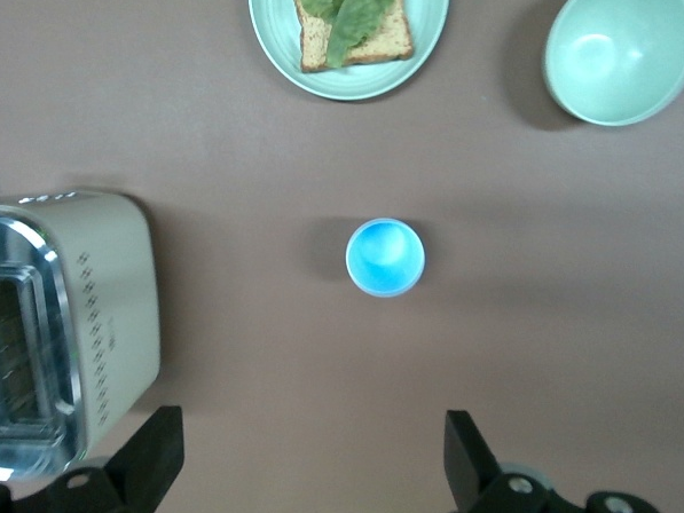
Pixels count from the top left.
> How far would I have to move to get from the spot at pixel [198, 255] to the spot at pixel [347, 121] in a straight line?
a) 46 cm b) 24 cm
b) 24 cm
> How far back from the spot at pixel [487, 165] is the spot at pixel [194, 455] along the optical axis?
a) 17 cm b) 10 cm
b) 10 cm
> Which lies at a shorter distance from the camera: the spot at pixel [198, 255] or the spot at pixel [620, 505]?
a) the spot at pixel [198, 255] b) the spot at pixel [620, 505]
b) the spot at pixel [620, 505]
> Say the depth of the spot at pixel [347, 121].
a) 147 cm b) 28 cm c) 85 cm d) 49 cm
d) 49 cm
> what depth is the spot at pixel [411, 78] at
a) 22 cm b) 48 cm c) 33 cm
b) 48 cm
